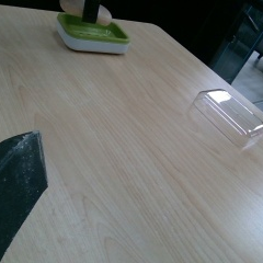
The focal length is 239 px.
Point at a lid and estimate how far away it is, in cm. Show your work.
Pixel: (228, 117)
Endpoints: (204, 91), (252, 137)
Size in the image = sqrt((252 - 204)**2 + (137 - 91)**2) = 66 px
Physical size ~ 12.5 cm
Depth = focal length * physical size / size in the image = 239 * 12.5 / 66 = 45.3 cm
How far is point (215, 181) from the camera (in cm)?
32.2
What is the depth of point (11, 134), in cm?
26.2
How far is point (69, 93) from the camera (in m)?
0.351
